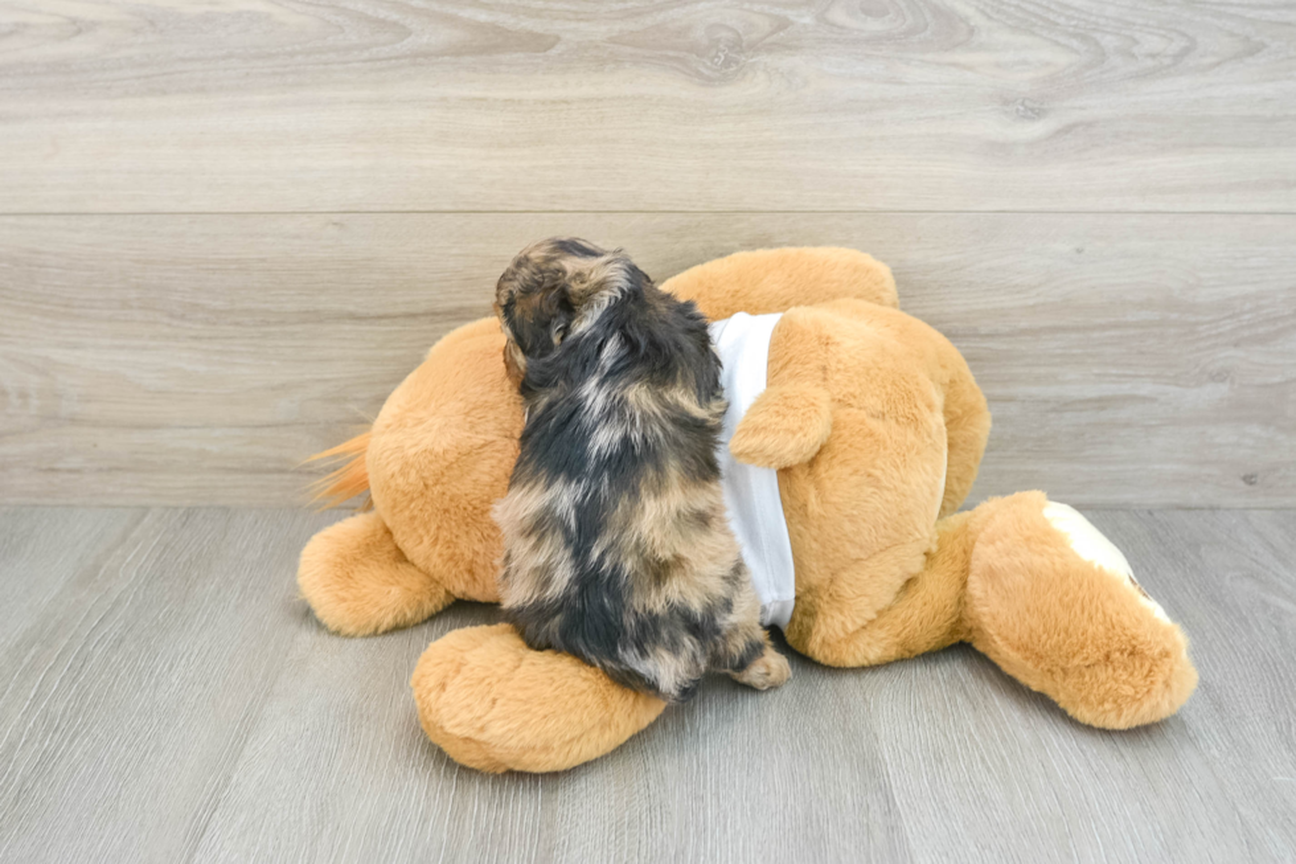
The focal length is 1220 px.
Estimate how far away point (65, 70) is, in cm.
79.6
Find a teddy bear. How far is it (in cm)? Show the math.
Pixel: (833, 487)
Edges: (318, 533), (1124, 560)
Size in pixels = sqrt((1124 - 318)^2 + (560 - 533)^2) = 806 px
Physical size ≈ 45.7 cm
Depth = focal length * physical size / size in pixels = 1220 * 45.7 / 806 = 69.2 cm
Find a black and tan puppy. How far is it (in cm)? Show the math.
Pixel: (622, 480)
Edges: (566, 242), (669, 699)
Size in pixels = sqrt((669 - 566)^2 + (699 - 242)^2) = 468 px
Physical size ≈ 24.4 cm
Depth = focal length * physical size / size in pixels = 1220 * 24.4 / 468 = 63.6 cm
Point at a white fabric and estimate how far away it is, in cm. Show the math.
Pixel: (750, 479)
Edges: (734, 315), (771, 625)
Size in pixels = sqrt((771 - 734)^2 + (625 - 315)^2) = 312 px
Physical size ≈ 17.6 cm
Depth = focal length * physical size / size in pixels = 1220 * 17.6 / 312 = 68.8 cm
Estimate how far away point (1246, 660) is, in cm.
72.5
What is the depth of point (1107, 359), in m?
0.844
